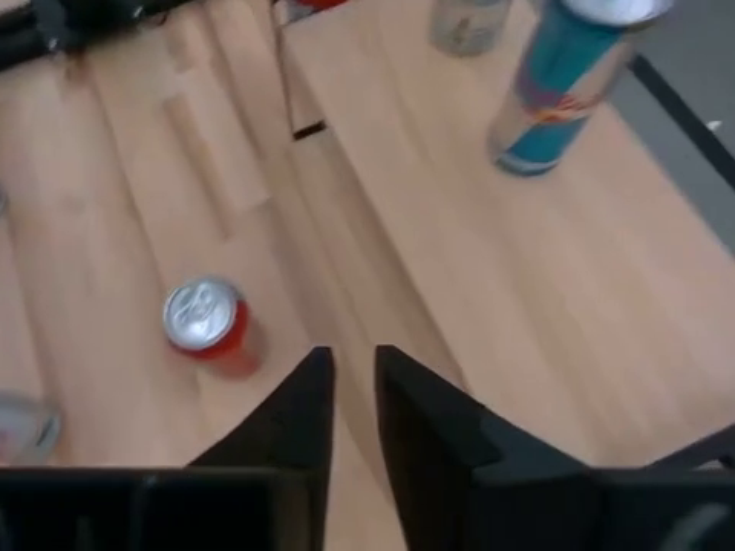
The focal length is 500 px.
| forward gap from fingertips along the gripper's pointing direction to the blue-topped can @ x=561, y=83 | 19 cm |
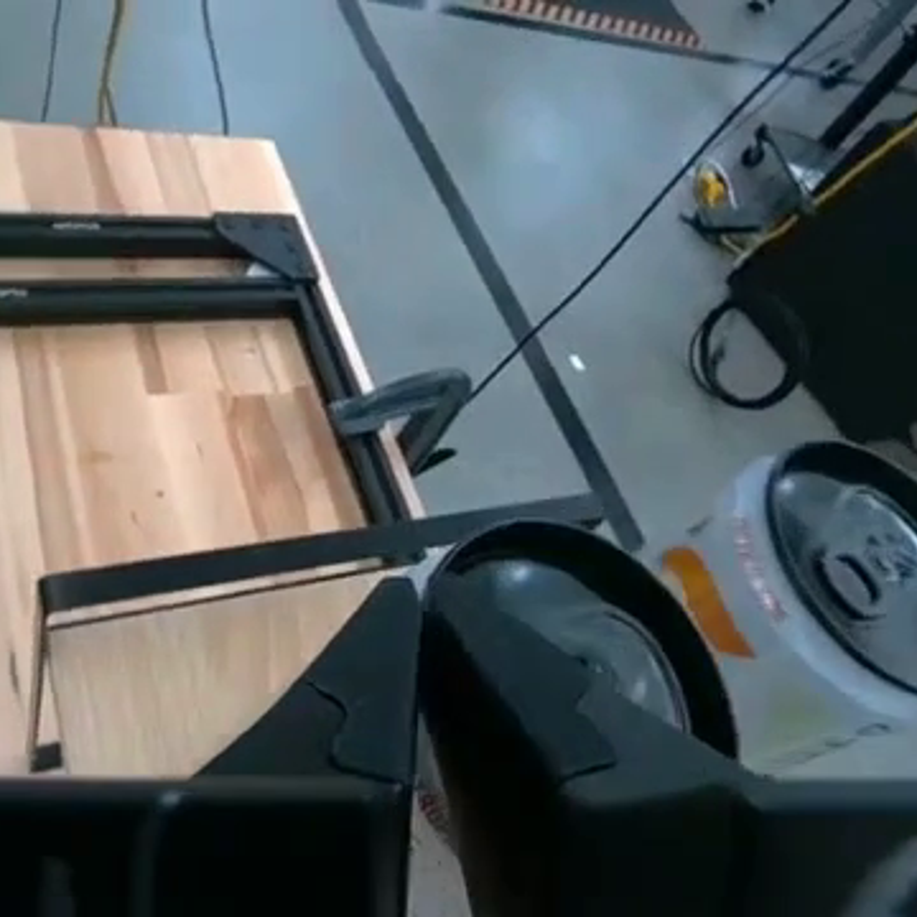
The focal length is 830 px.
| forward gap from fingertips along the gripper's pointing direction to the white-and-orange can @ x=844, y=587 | 4 cm |
